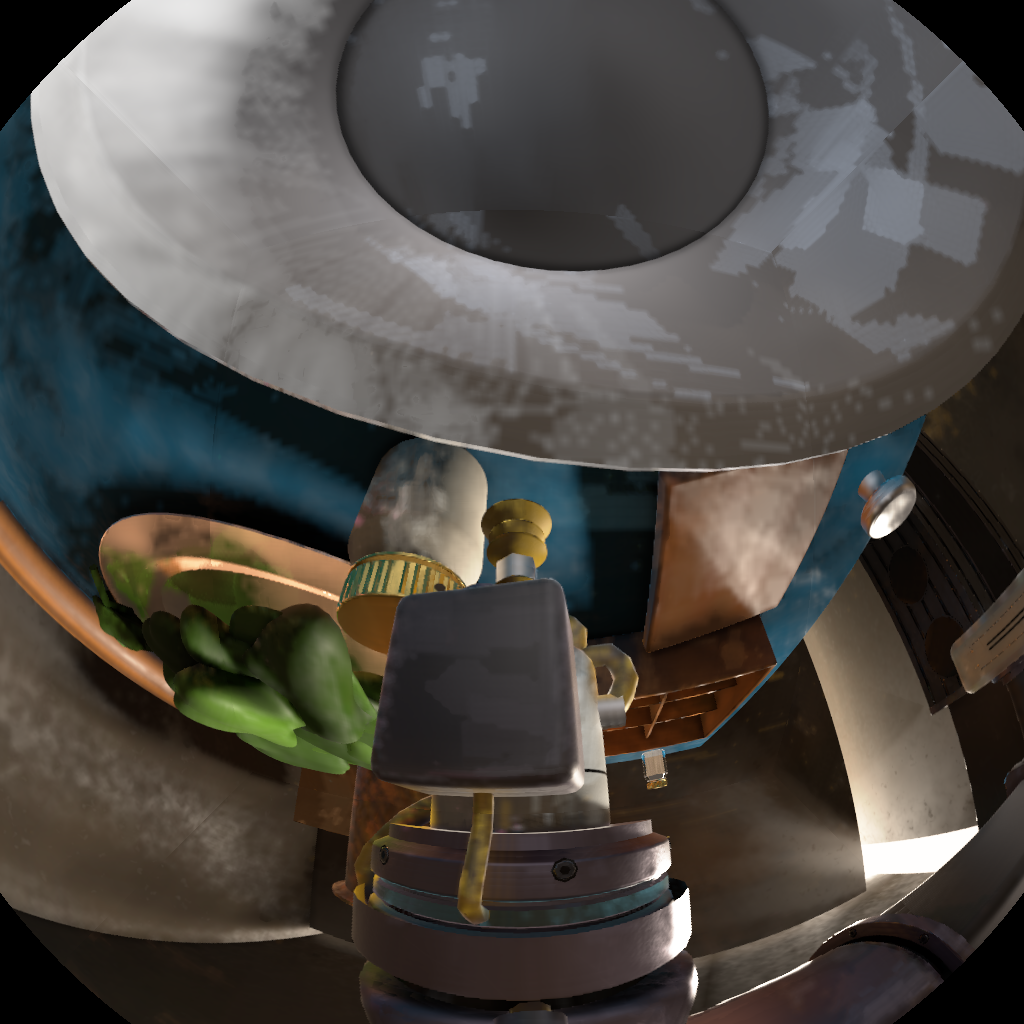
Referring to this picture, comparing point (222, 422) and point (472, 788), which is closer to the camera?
point (472, 788)

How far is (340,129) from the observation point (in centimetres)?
7.8

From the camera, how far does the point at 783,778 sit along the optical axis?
3.351 feet

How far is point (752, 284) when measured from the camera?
2.78 inches

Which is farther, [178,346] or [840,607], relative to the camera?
[840,607]

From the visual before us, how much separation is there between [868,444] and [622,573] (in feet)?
0.643

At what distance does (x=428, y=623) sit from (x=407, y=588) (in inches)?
2.34

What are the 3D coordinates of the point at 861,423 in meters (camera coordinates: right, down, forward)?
(0.051, -0.013, 0.039)

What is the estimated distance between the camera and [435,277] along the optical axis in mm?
69

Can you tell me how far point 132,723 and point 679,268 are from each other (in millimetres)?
1503

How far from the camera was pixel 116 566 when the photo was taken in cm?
23.5

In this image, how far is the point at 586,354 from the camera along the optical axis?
2.03 inches

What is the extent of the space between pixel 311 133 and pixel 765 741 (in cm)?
190.7

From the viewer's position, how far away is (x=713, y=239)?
0.329ft

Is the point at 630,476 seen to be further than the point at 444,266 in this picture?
Yes

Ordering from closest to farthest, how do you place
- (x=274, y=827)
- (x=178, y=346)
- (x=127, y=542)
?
(x=178, y=346) → (x=127, y=542) → (x=274, y=827)

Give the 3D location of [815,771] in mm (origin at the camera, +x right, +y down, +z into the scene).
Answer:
(1263, 1080, 980)

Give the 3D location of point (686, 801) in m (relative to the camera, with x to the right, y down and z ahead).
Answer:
(0.686, 1.139, 1.102)

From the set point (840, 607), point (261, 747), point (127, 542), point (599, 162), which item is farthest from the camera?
point (840, 607)

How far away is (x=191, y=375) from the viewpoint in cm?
14.4

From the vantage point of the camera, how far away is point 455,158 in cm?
9.2

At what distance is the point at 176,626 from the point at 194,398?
22.7 cm

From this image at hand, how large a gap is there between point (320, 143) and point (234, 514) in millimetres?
225
